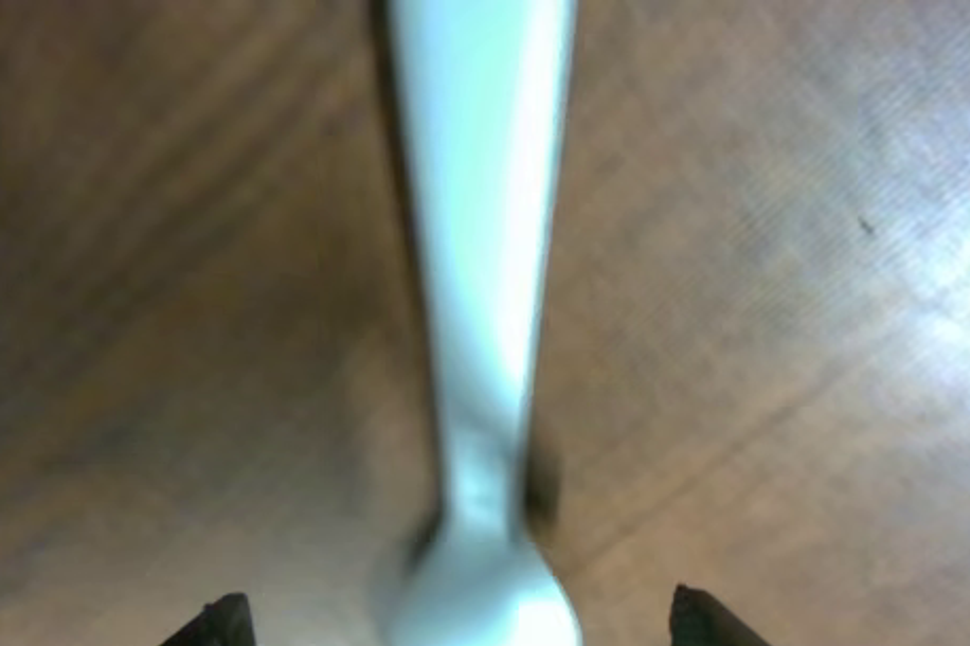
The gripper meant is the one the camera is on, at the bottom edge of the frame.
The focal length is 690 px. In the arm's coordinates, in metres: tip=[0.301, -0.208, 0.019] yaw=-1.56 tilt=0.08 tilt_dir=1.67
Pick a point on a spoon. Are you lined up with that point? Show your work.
Spoon: pixel (486, 638)
Where the gripper would land: (457, 518)
Error right in the image: about 0.006 m
Error up in the image: about -0.024 m
Image right, in the arm's axes = (cos(yaw), sin(yaw)) = (cos(-1.56), sin(-1.56)) = (0.011, -1.000)
Image up, in the arm's axes = (-sin(yaw), cos(yaw)) = (1.000, 0.011)
Move = error right * image right + error up * image up = 0.006 * (0.011, -1.000) + (-0.024) * (1.000, 0.011) = (-0.024, -0.006) m
Target = tip + move = (0.301, -0.208) + (-0.024, -0.006) = (0.277, -0.214) m
Length of the move = sqrt((-0.024)^2 + (-0.006)^2) = 0.025 m
Lined up (within 0.02 m)? 0.025 >= 0.02, so no
